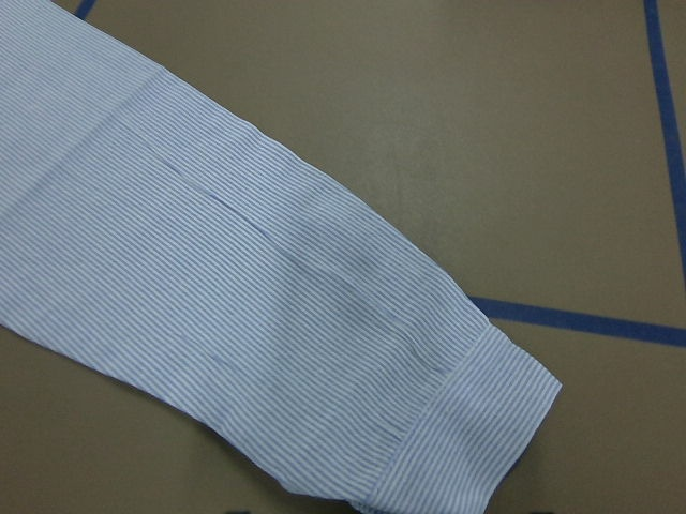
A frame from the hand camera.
> How far off is the spot at pixel [654, 498] from whoever took this picture in cm?
21.5
> How far away from the viewer does the spot at pixel [211, 137] sit in cm?
29.5
> How far into the scene is the spot at pixel [522, 111], counting from the camera in cm?
30.9
> Say how much deeper the spot at pixel [199, 133] sits than the spot at pixel [153, 285]. Report lengths in cm.
4.3
> Need depth of the spot at pixel [376, 54] from the camera. Report lengths in cm.
32.9
> What's the 3D distance the spot at pixel [522, 111] to the spot at pixel [654, 498] in cm?
21.9
> Where along the depth axis is the spot at pixel [423, 472], counting from the camera in cm?
20.8
> Kindly provide the distance between the spot at pixel [423, 472] and the spot at pixel [199, 133]. Report lengths in cm.
22.2
